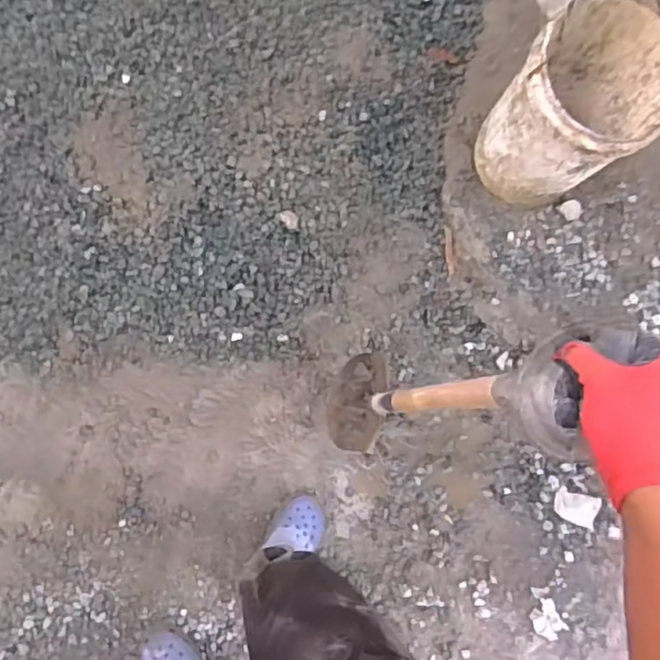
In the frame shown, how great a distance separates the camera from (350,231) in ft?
5.14

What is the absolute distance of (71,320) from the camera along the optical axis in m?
1.39

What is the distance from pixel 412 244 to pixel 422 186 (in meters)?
0.14

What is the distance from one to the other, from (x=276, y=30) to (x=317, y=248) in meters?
0.55

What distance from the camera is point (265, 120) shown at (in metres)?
1.50

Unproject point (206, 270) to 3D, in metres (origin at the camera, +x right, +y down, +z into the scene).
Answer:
(-0.291, -0.128, 1.434)

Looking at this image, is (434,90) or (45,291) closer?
(45,291)

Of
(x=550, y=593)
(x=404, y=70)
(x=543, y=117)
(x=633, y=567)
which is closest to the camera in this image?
(x=633, y=567)

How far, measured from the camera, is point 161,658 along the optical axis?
117.6 centimetres

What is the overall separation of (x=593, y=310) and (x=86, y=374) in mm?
1255

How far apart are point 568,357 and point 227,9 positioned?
1.42 meters

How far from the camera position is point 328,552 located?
140.5cm

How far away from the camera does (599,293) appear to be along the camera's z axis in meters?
1.64

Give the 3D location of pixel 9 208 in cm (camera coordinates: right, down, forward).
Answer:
(-71.6, -26.2, 135.4)

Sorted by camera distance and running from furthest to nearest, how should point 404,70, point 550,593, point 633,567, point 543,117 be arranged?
point 404,70
point 550,593
point 543,117
point 633,567

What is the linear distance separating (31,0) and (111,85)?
277mm

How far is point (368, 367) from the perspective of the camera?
55.21 inches

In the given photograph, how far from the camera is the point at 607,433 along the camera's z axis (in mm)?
472

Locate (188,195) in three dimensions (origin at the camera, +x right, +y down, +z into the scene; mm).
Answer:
(-324, -291, 1413)

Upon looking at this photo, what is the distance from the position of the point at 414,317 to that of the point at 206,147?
0.65 m

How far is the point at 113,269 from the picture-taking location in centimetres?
138.2
